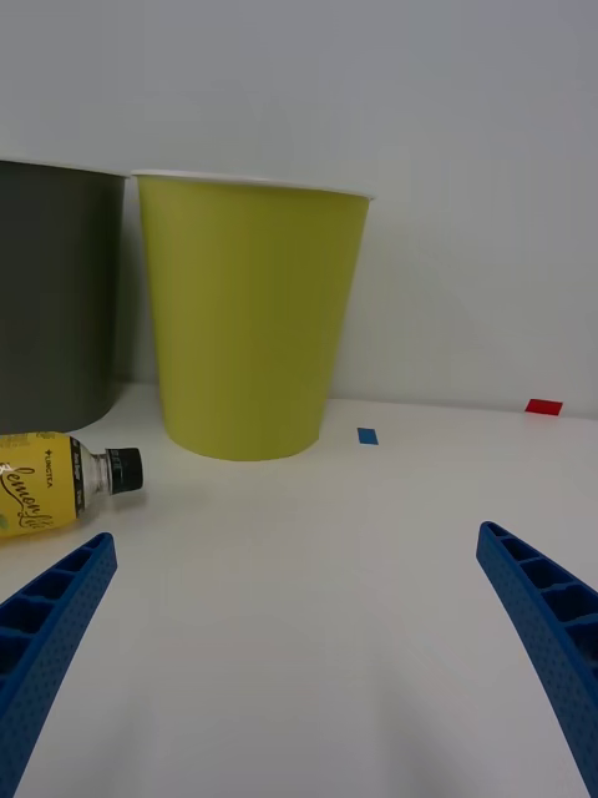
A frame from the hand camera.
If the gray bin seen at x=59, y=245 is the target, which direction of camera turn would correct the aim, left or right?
Left.

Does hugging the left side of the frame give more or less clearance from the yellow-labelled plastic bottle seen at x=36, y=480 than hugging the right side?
Less.

